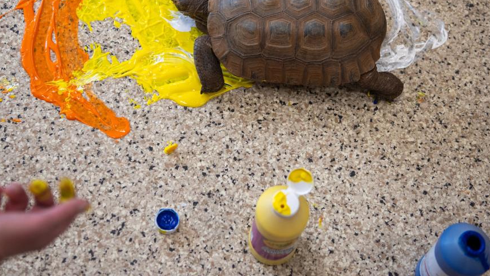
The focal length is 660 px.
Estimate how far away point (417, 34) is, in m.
1.116
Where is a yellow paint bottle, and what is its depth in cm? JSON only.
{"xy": [281, 219], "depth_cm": 80.7}
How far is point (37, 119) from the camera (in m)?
1.007
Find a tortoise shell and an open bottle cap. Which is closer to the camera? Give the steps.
Tortoise shell: pixel (296, 24), depth ≈ 99.0 cm
Open bottle cap: pixel (293, 192), depth ≈ 80.0 cm
Depths: 80.0 < 99.0
Closer: open bottle cap
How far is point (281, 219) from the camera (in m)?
0.807
